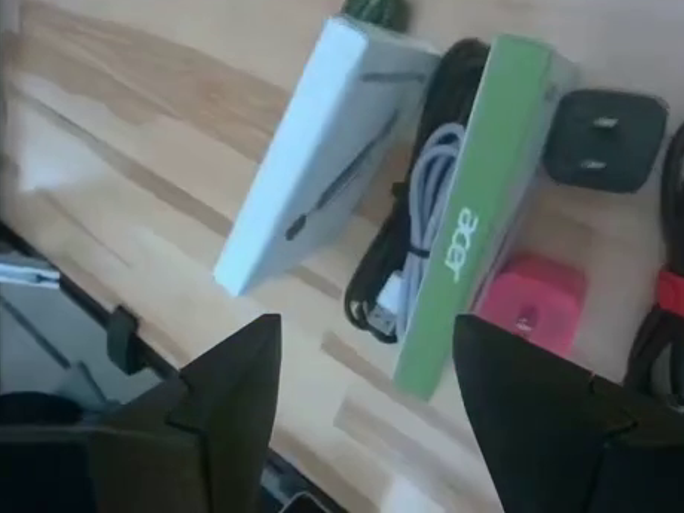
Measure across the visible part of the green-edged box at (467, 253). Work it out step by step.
Actual size ≈ 11.4 cm
Endpoints: (420, 397), (537, 41)
Size in pixels = √((537 − 420)² + (397 − 41)²) = 375 px
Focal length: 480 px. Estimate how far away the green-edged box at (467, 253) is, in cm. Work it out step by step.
Depth = focal length × actual size / size in pixels = 480 × 11.4 / 375 = 14.6 cm
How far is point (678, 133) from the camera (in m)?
0.166
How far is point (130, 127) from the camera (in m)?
0.343
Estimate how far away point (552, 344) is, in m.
0.181
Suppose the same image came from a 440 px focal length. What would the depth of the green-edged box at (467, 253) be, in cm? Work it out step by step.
Depth = focal length × actual size / size in pixels = 440 × 11.4 / 375 = 13.4 cm
